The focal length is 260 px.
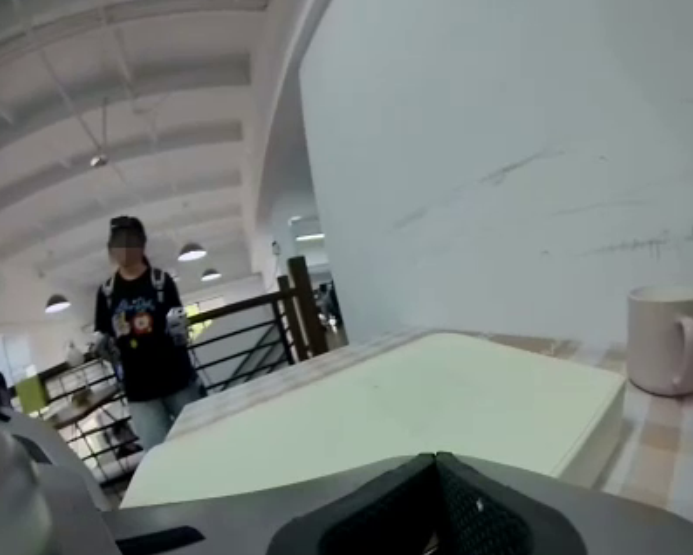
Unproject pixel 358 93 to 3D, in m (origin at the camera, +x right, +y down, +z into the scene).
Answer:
(0.007, -0.580, 0.788)

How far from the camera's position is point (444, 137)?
0.489 metres

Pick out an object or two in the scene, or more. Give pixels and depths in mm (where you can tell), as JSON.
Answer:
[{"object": "book", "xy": [423, 409]}, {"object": "pale mug", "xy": [667, 342], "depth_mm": 101}, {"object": "person", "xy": [135, 328]}]

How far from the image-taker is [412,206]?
62.5cm

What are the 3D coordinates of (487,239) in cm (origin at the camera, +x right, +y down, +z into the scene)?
(24.6, -7.5, 42.8)

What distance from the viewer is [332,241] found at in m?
1.224

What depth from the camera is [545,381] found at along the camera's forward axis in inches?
5.00

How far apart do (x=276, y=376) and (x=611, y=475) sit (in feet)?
1.913

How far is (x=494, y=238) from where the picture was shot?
0.412 meters

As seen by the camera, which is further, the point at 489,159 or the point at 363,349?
the point at 363,349

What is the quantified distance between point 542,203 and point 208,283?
6.801 meters

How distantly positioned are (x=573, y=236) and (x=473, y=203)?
20.0 centimetres

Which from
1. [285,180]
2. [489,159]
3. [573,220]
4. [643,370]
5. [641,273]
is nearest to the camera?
[643,370]

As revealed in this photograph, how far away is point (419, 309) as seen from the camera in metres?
0.670

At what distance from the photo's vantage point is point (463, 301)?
50.9 cm

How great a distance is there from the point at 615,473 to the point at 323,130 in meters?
1.294

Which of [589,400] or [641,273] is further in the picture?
[641,273]

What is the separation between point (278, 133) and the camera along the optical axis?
1.998 m
